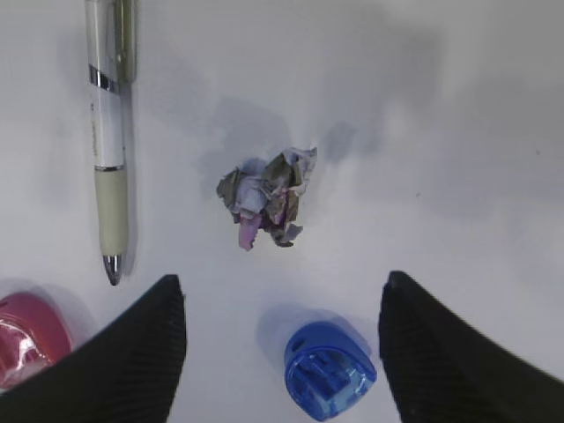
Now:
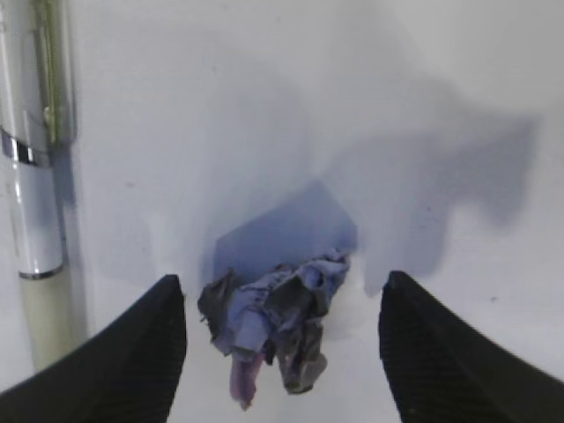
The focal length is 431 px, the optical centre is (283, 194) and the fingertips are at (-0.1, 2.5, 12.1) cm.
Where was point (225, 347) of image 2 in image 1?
[235, 210]
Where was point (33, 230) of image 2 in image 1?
[107, 136]
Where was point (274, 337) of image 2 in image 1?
[267, 207]
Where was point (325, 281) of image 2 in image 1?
[300, 160]
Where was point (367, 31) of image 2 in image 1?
out of view
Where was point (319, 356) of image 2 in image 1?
[297, 220]
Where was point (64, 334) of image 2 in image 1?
[122, 210]
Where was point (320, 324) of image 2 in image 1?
[297, 194]
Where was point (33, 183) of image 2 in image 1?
[108, 104]
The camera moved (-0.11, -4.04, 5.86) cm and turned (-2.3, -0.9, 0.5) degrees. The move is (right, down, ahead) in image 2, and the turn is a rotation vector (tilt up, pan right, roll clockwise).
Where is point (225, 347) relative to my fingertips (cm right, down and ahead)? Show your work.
Match in image 1: (235, 210)
Lens distortion: small
Corrected for the turn = (235, 210) rotated by (2.3, 0.9, -0.5) degrees = (242, 193)
Shift in y = 193 − 347 = -154 px
Pixels from centre = 193 − 194 = -1 px
Depth = (focal length × move down − pixels from centre × move ahead) ÷ shift = (431 × (-4.04) − (-1) × 5.86) ÷ (-154) = (-1741.24 − (-5.86)) ÷ (-154) = -1735.38 ÷ (-154) = 11.3 cm
Right of the camera = (x − centre x) × depth ÷ focal length = (225 − 283) × 11.3 ÷ 431 = -1.5 cm
Down from the camera = (y − centre y) × depth ÷ focal length = (347 − 194) × 11.3 ÷ 431 = 4.0 cm
Offset = (right, down, depth) − fingertips = (-1.5, 4.0, 11.3) − (-0.1, 2.5, 12.1) = (-1.4, 1.5, -0.8) cm
Would closing now pinch that exact spot? yes
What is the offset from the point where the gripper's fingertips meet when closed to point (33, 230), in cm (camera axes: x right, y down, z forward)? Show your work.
Match in image 1: (107, 136)
Lens distortion: small
Corrected for the turn = (107, 136) rotated by (2.3, 0.9, -0.5) degrees = (113, 120)
Shift in y = 120 − 230 = -110 px
Pixels from centre = 120 − 194 = -74 px
Depth = (focal length × move down − pixels from centre × move ahead) ÷ shift = (431 × (-4.04) − (-74) × 5.86) ÷ (-110) = (-1741.24 − (-433.64)) ÷ (-110) = -1307.6 ÷ (-110) = 11.9 cm
Right of the camera = (x − centre x) × depth ÷ focal length = (33 − 283) × 11.9 ÷ 431 = -6.9 cm
Down from the camera = (y − centre y) × depth ÷ focal length = (230 − 194) × 11.9 ÷ 431 = 1.0 cm
Offset = (right, down, depth) − fingertips = (-6.9, 1.0, 11.9) − (-0.1, 2.5, 12.1) = (-6.8, -1.5, -0.2) cm
Would closing now pinch that exact spot? no
